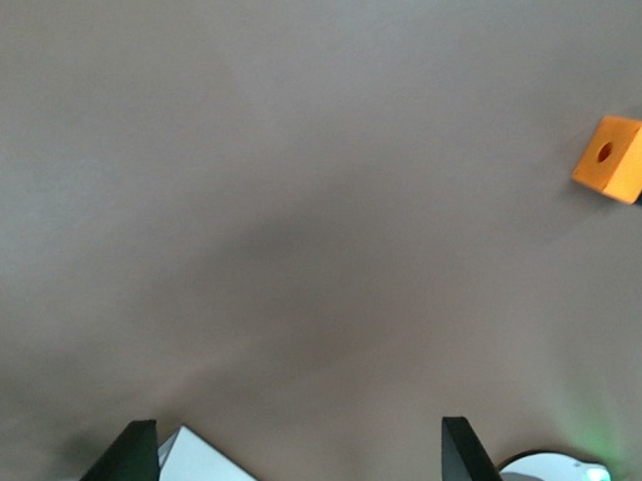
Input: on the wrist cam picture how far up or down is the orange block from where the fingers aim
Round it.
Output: 4 in up.
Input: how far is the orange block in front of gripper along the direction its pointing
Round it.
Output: 12 in.
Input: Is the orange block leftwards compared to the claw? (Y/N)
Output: N.
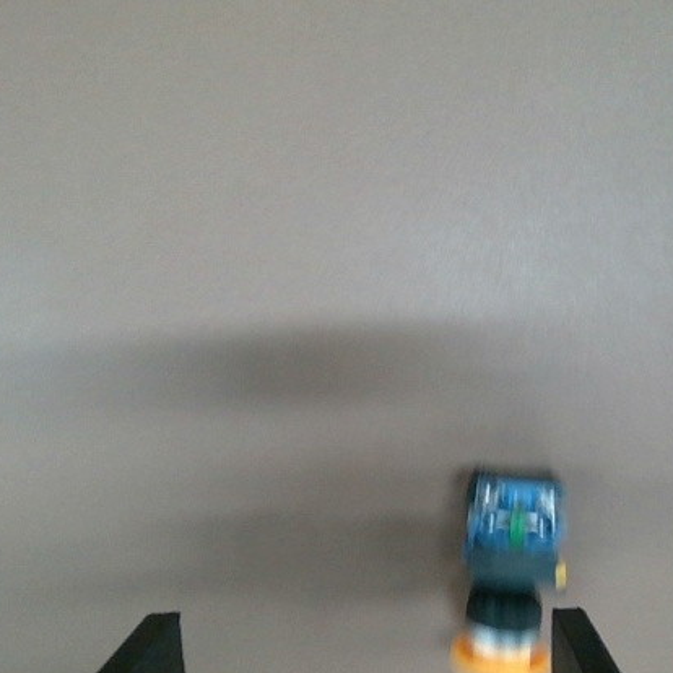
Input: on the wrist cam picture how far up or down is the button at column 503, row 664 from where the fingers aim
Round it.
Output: 2 in down.
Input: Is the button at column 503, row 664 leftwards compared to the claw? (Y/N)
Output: N.
